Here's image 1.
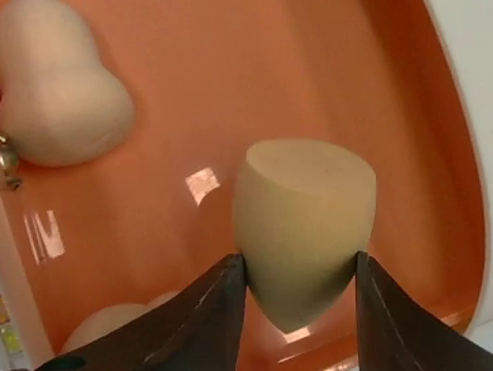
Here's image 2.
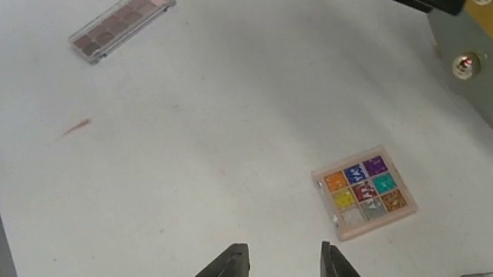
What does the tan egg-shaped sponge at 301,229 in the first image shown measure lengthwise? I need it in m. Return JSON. {"answer_m": 0.052}
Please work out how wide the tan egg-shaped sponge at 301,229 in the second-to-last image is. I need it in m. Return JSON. {"answer_m": 0.036}
